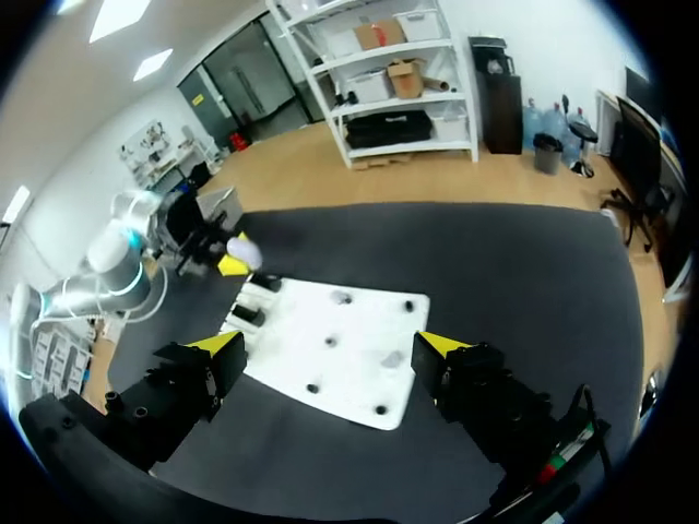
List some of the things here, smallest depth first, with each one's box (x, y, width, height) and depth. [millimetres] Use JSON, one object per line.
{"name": "white board", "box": [221, 278, 208, 152], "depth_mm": 252}
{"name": "black office chair", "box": [157, 191, 76, 83], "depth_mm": 295}
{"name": "black cabinet", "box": [476, 72, 47, 82], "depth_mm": 1087}
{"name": "cardboard box", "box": [388, 59, 36, 40], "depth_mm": 1151}
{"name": "white plastic bin", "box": [346, 68, 46, 36], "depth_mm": 1332}
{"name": "white plastic bin", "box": [427, 105, 42, 37], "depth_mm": 1397}
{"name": "white metal shelf", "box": [331, 93, 134, 25], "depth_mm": 1560}
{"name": "white metal shelf", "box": [348, 139, 124, 20], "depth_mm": 1597}
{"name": "black bag", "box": [346, 110, 87, 38], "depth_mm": 1740}

